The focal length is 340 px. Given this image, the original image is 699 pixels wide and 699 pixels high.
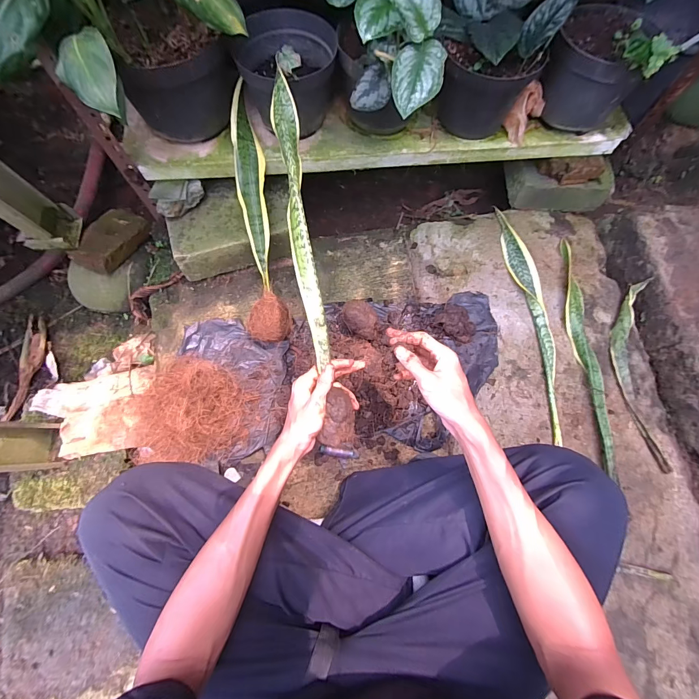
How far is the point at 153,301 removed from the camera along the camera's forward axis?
717 mm

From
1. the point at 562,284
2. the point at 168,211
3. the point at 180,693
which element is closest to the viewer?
the point at 180,693

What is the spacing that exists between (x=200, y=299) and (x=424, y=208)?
63.7 centimetres

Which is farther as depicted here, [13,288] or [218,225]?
[13,288]

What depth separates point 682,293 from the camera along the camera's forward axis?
77.3 cm

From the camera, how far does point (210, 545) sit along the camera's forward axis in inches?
14.72

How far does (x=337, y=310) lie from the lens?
2.325ft

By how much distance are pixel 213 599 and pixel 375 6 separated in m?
0.733

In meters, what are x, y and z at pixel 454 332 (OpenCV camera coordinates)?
(0.211, -0.035, 0.679)

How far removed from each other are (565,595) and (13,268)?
1.279m

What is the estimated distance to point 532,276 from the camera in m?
0.738

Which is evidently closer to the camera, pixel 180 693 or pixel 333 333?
pixel 180 693

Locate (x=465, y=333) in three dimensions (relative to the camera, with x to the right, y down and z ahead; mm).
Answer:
(233, -32, 680)

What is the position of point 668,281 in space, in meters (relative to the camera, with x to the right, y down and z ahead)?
(0.740, -0.158, 0.783)

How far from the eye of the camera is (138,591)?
1.196ft

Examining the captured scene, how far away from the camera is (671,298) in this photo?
77.2 centimetres

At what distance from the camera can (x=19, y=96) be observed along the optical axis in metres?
0.912

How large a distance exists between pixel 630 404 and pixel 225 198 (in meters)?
0.925

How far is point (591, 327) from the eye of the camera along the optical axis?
72.2 cm

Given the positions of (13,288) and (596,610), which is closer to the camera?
(596,610)

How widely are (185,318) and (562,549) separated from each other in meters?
0.712

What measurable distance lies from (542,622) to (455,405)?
0.718ft

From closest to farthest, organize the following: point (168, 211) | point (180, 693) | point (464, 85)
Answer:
point (180, 693) < point (464, 85) < point (168, 211)
